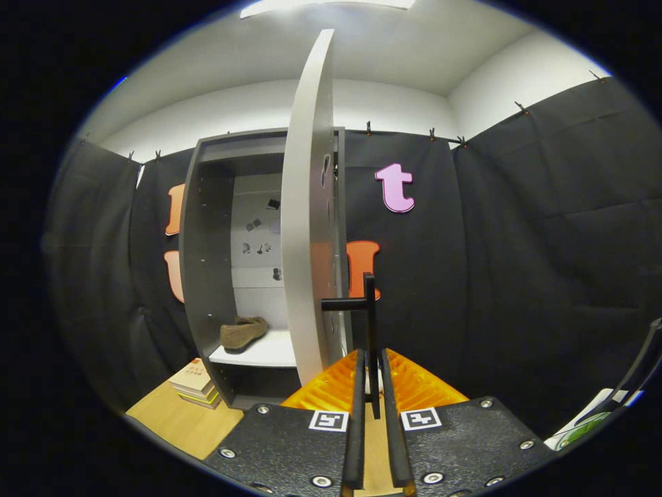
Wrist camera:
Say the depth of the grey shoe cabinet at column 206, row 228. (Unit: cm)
Close to 57.1 cm.

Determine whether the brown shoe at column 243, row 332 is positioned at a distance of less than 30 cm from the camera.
no

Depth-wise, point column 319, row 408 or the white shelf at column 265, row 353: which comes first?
Point column 319, row 408 is nearer the lens.

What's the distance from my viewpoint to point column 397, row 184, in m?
Roughly 1.015 m.

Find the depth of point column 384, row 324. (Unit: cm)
About 94.6 cm from the camera.

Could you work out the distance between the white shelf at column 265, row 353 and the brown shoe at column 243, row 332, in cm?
Looks like 8.9 cm.

